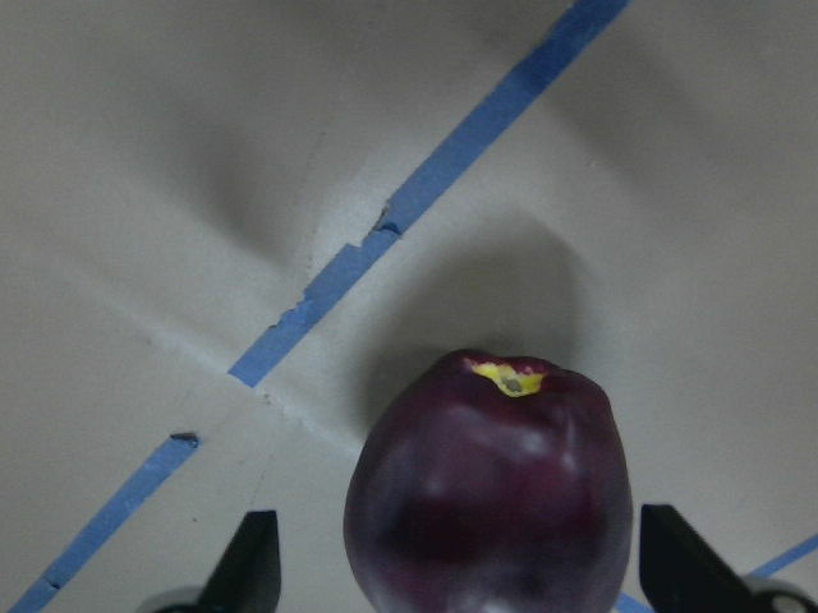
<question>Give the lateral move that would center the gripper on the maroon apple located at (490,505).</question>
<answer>right: 0.007 m</answer>
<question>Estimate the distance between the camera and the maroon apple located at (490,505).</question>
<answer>0.141 m</answer>
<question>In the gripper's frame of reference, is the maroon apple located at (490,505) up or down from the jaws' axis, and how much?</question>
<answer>up: 0.013 m</answer>
